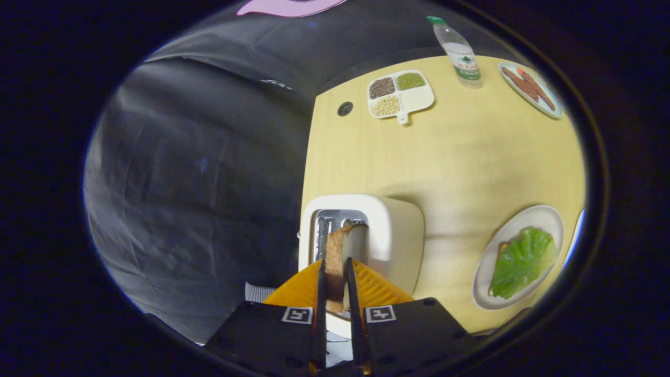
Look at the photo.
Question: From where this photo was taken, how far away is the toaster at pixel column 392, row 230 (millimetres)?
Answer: 140 millimetres.

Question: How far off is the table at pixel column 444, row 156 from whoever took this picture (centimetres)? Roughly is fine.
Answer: 25 centimetres.

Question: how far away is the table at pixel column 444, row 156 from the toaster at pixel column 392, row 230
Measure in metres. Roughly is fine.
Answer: 0.21 metres.

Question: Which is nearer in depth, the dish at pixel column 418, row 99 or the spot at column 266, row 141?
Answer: The dish at pixel column 418, row 99.

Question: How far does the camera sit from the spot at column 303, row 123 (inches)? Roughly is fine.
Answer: 24 inches.

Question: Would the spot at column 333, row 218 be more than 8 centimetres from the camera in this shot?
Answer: Yes.

